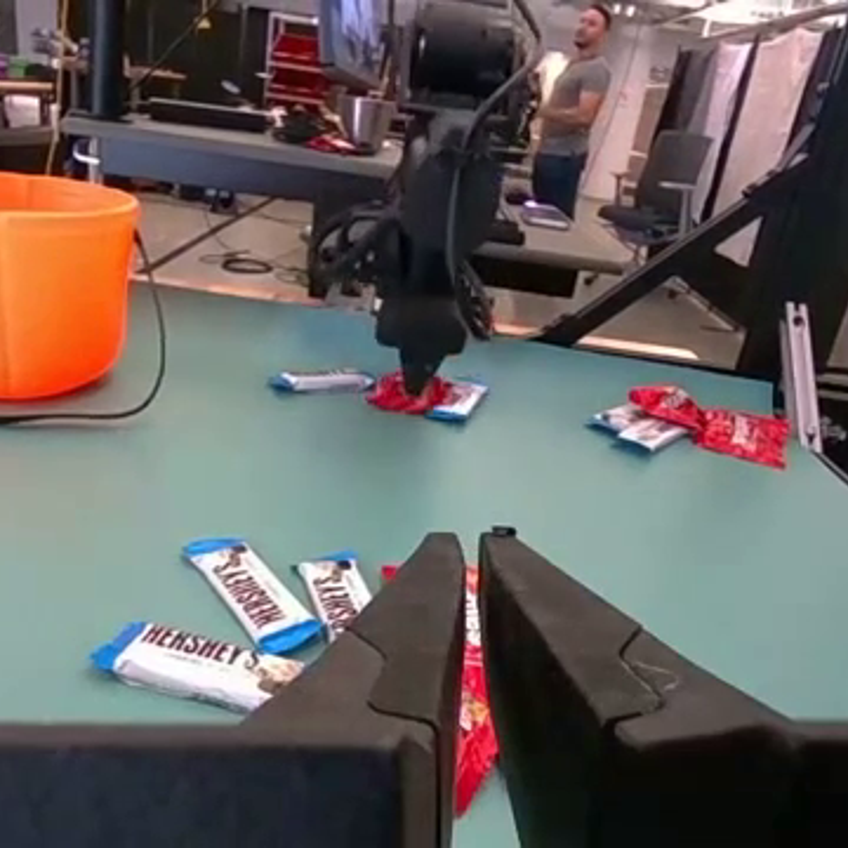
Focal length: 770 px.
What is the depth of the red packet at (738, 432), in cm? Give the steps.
Actual size ≈ 6.9 cm
Edge pixels: (704, 423), (786, 445)
Size in pixels = sqrt((786 - 704)^2 + (445 - 423)^2) = 85 px
Depth = focal length * actual size / size in pixels = 770 * 6.9 / 85 = 62.5 cm
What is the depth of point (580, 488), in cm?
52.1
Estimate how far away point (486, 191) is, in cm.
46.4
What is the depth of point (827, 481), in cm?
59.3
